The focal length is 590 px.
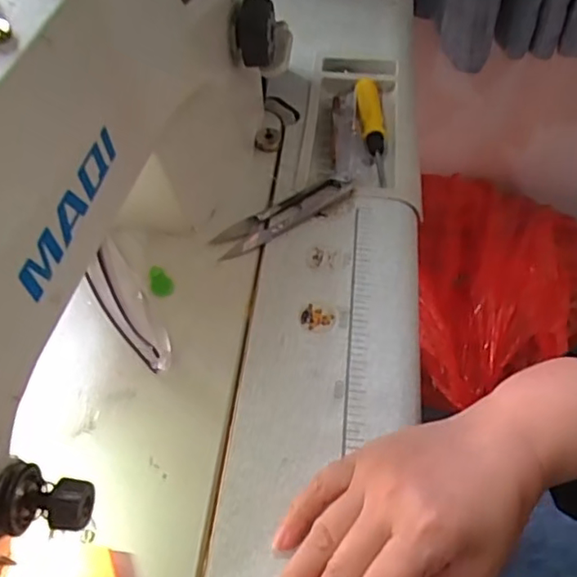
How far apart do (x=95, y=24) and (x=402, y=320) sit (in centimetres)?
25.3

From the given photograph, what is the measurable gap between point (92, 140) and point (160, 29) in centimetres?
9.5

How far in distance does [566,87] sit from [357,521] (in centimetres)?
90.1

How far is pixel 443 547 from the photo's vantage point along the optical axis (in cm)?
26.0

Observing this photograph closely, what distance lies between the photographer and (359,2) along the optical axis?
0.621 m

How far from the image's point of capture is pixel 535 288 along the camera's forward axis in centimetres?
88.1

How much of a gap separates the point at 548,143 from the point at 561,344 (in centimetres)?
43.0

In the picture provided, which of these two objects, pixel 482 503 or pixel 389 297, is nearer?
pixel 482 503

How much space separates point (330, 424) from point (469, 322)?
0.639 meters

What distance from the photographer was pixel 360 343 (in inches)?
14.81

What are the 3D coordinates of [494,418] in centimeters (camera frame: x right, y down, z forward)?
(10.8, 6.8, 31.0)

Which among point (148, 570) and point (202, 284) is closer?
point (148, 570)

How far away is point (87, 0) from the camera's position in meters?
0.233

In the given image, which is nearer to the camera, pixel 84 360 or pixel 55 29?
pixel 55 29

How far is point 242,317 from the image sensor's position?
1.299 feet

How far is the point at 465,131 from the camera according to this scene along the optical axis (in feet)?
3.508

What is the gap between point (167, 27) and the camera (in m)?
0.303

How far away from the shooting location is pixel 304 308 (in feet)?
1.288

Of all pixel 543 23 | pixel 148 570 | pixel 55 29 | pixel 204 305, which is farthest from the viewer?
pixel 543 23

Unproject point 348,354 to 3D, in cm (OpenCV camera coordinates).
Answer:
(3.8, 4.1, 37.2)

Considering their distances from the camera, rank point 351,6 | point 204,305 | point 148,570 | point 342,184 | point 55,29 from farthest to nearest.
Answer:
point 351,6 → point 342,184 → point 204,305 → point 148,570 → point 55,29

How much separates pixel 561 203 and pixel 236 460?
3.516 ft

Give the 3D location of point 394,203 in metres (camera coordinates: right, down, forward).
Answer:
(0.080, -0.064, 0.448)
